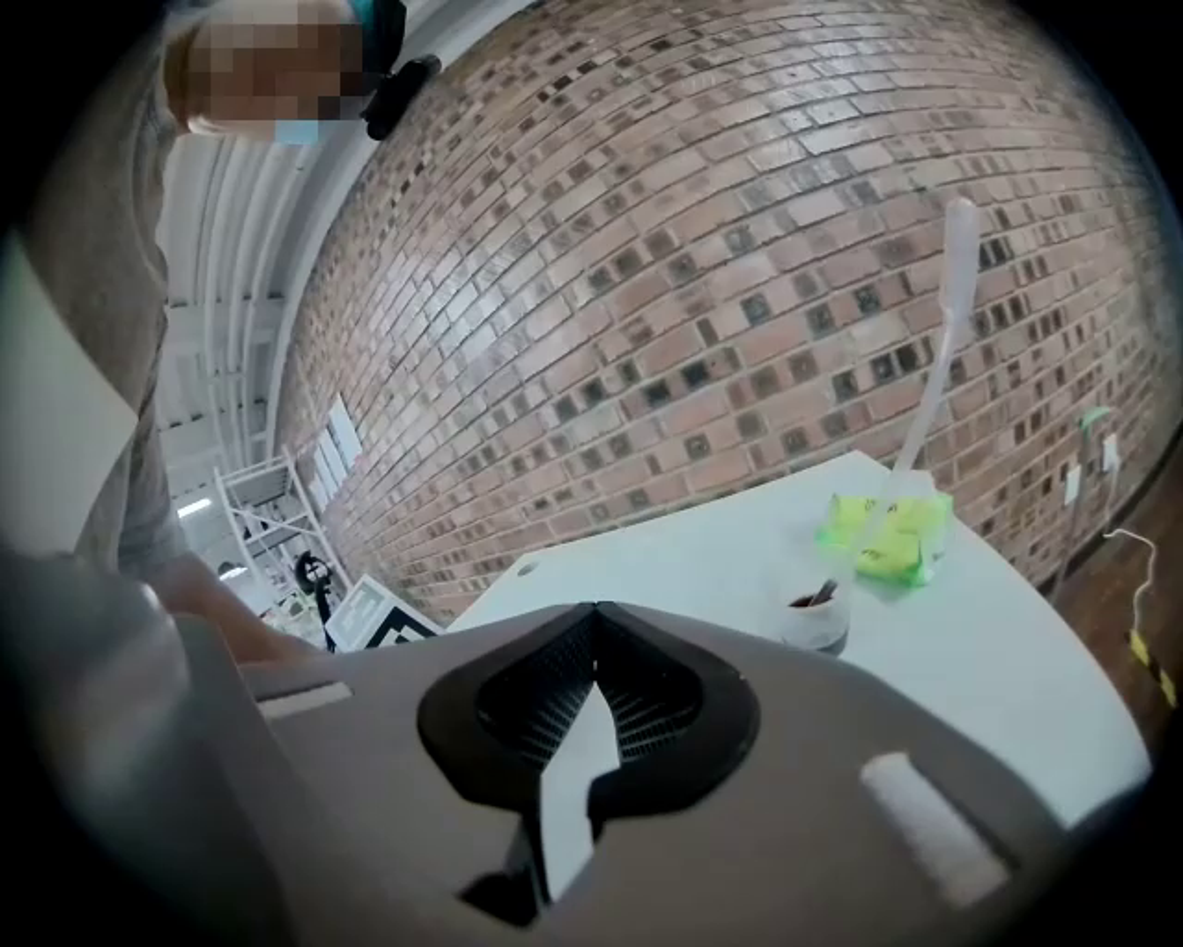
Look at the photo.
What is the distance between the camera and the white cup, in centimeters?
13.6
